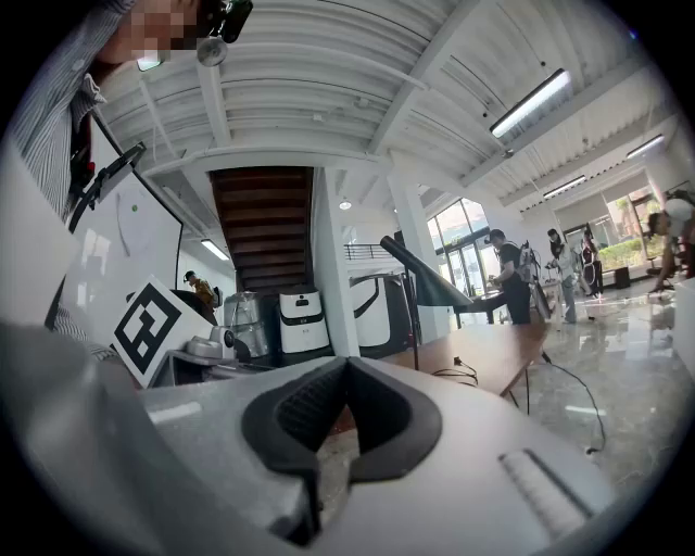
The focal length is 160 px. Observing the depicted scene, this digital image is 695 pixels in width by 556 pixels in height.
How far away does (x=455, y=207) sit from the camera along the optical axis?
6.12m

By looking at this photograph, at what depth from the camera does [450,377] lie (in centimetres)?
49.0

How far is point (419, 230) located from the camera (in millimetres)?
1640

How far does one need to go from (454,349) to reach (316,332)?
168.6 cm

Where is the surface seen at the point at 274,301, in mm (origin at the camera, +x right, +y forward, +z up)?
(-1110, 2291, -374)

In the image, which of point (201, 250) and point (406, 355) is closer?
point (406, 355)

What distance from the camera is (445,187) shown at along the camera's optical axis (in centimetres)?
226.3

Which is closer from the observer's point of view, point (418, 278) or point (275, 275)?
point (418, 278)

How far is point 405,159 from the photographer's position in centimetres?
187.4

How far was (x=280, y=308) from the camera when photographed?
6.725 feet

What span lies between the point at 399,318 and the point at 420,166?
7.075 feet

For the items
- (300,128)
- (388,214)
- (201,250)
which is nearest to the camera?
(300,128)

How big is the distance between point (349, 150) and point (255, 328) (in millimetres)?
2469

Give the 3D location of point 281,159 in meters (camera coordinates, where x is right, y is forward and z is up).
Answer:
(-0.734, 1.492, 1.284)

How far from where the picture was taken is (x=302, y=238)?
2.64 meters

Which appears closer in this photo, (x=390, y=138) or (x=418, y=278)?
(x=418, y=278)

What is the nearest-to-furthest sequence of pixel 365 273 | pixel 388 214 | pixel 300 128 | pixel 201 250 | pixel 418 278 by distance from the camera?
1. pixel 418 278
2. pixel 300 128
3. pixel 201 250
4. pixel 365 273
5. pixel 388 214

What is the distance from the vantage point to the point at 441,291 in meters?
0.39

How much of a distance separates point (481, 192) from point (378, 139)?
268.9cm

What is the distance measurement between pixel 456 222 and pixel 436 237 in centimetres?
130.5

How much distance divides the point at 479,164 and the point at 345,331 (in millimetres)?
3275

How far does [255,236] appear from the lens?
224.1 centimetres

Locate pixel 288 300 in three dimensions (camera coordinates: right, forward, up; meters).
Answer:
(-0.776, 2.012, -0.309)
